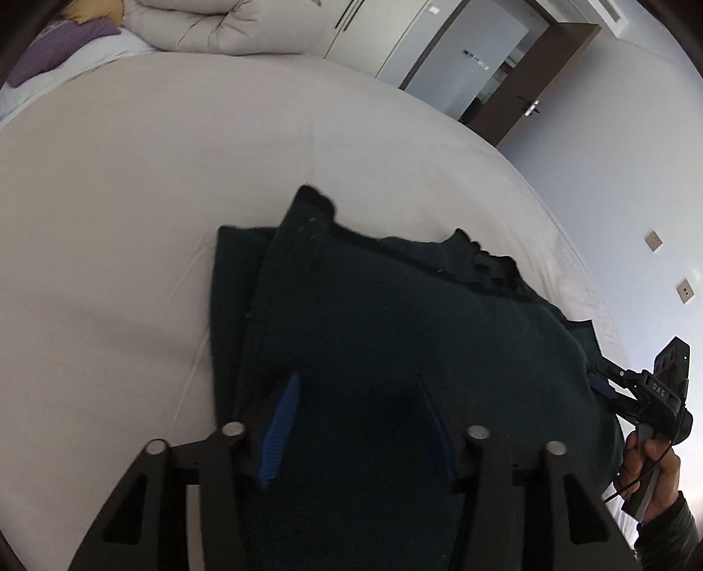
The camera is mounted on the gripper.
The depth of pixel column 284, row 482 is 9.4cm.
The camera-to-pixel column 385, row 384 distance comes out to 13.6cm.
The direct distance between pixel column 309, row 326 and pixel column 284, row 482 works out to 7.7cm.
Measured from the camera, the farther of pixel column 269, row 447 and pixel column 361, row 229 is pixel column 361, row 229.
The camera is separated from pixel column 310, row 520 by 8.6cm.
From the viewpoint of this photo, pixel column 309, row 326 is 14.0cm away.
